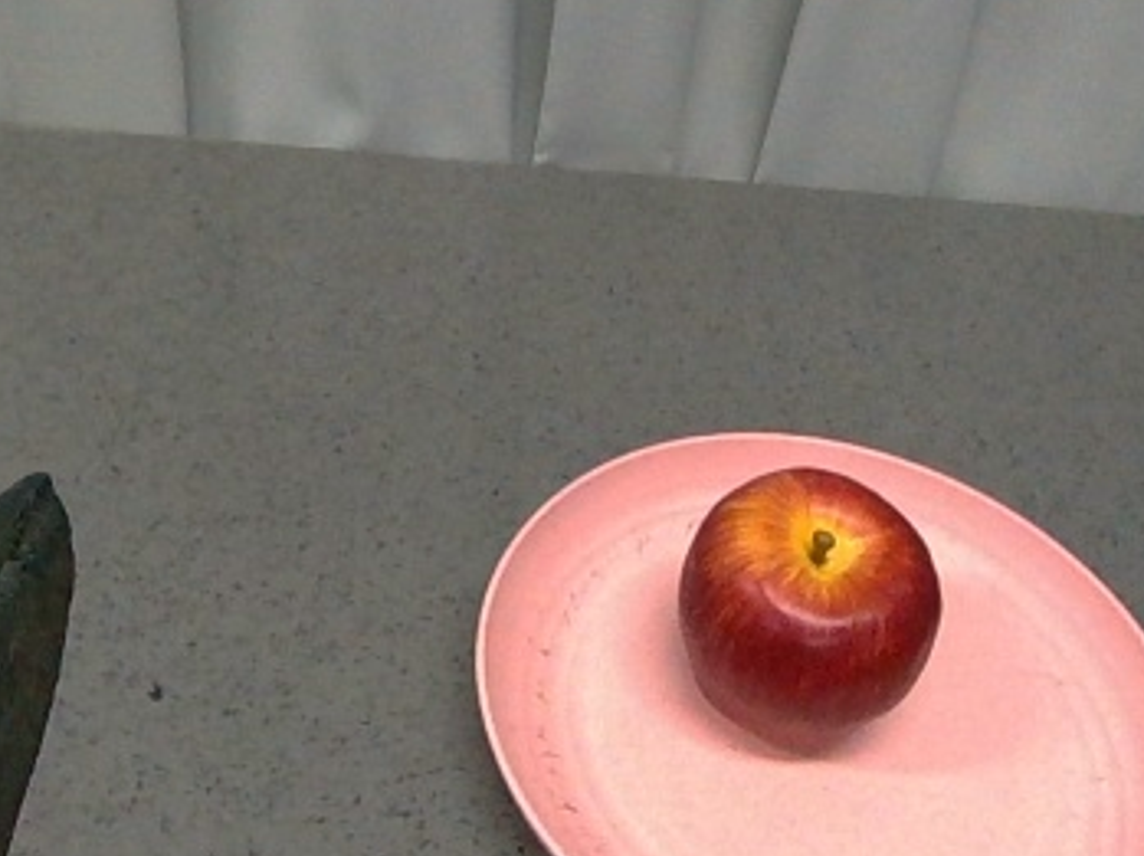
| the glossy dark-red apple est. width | 7.7 cm |
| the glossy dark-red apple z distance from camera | 38.8 cm |
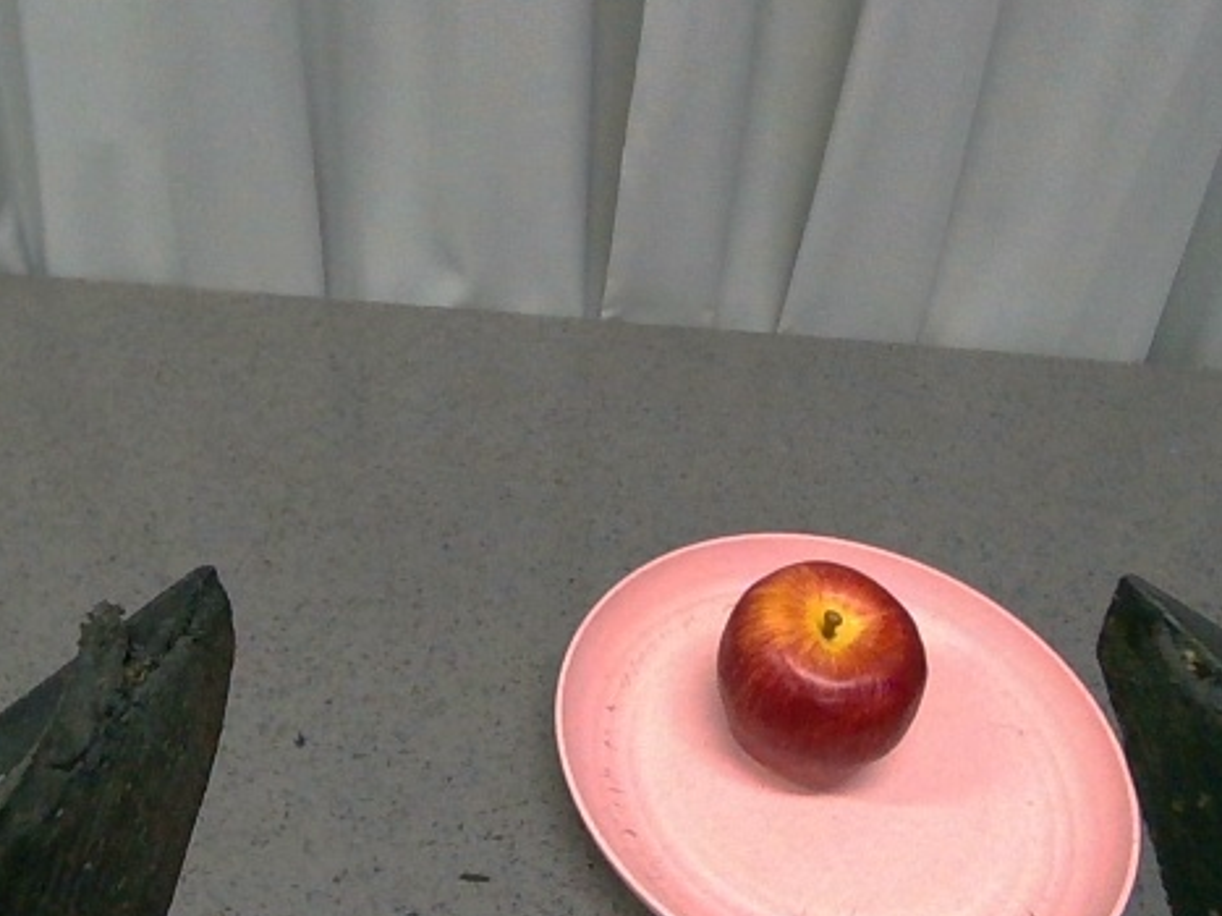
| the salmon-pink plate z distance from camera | 38.0 cm |
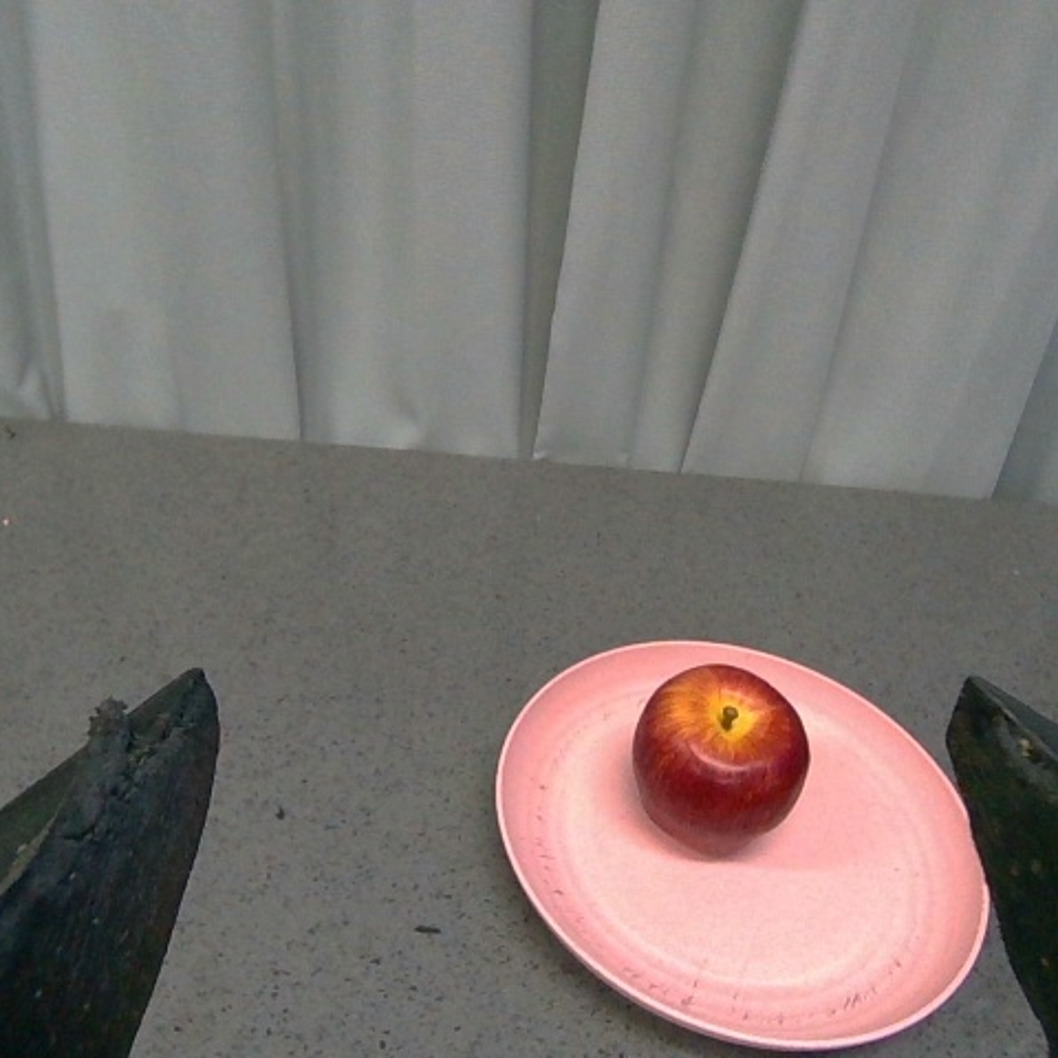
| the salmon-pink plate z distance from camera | 38.0 cm |
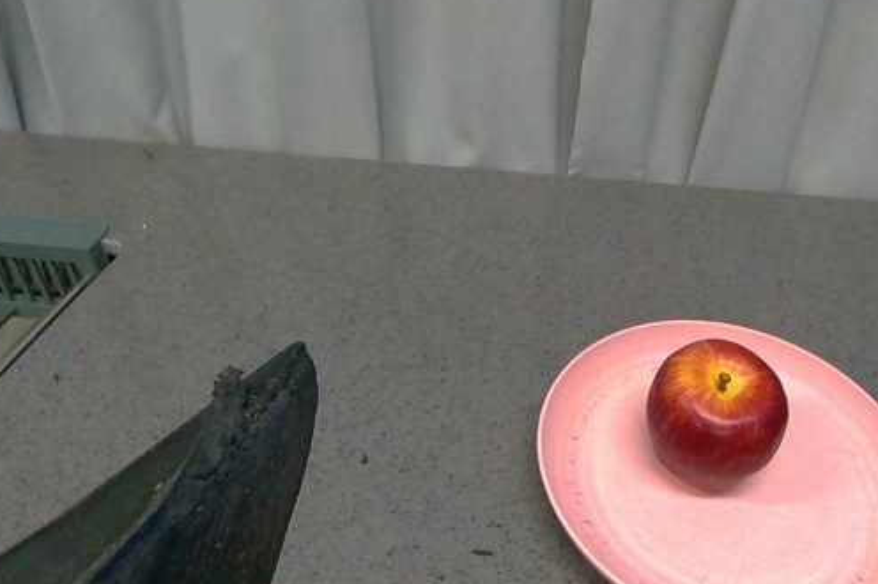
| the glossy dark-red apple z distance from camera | 38.6 cm |
